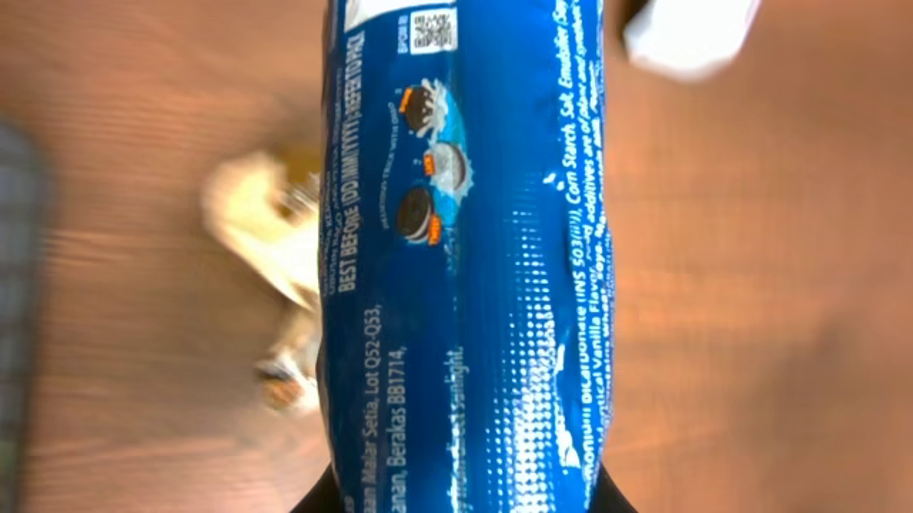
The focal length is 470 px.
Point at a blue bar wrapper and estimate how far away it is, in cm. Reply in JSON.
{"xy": [467, 275], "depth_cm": 6.2}
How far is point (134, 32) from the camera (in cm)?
33.7
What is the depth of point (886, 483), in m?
0.564
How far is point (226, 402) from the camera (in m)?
0.372
